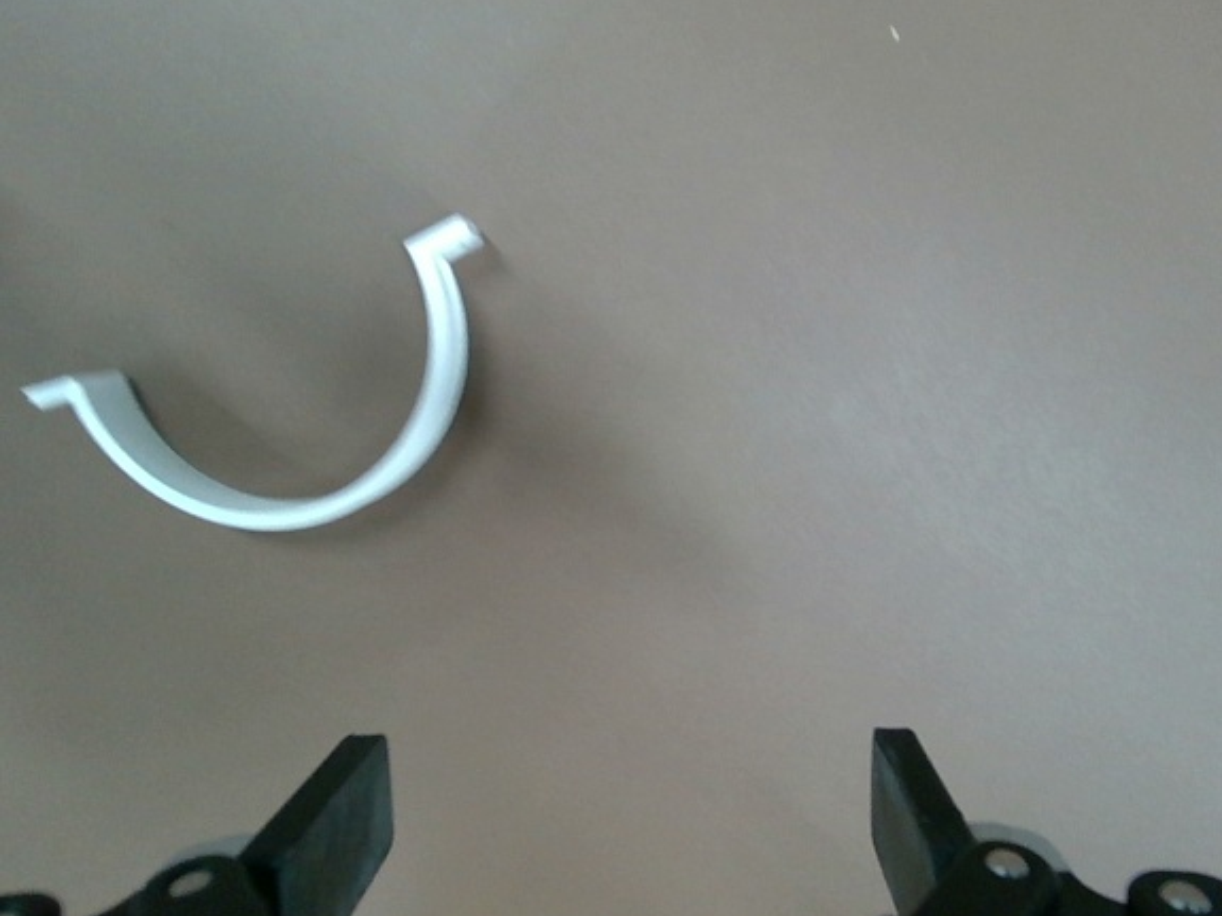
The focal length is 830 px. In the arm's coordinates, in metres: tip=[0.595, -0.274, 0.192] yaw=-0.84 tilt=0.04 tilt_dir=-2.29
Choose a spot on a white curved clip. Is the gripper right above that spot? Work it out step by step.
White curved clip: at (277, 515)
Where the gripper would land: (661, 520)
Error right in the image ≈ -0.161 m
Error up in the image ≈ 0.010 m
Image right, in the arm's axes = (cos(yaw), sin(yaw)) = (cos(-0.84), sin(-0.84)) = (0.667, -0.745)
Image up, in the arm's axes = (-sin(yaw), cos(yaw)) = (0.745, 0.667)
Move = error right × image right + error up × image up = -0.161 × (0.667, -0.745) + 0.010 × (0.745, 0.667) = (-0.100, 0.127) m
Goal = tip + move = (0.595, -0.274) + (-0.100, 0.127) = (0.495, -0.147) m
Distance to move = √((-0.100)² + 0.127²) = 0.162 m
Lined up (within 0.02 m)? 0.162 ≥ 0.02, so no
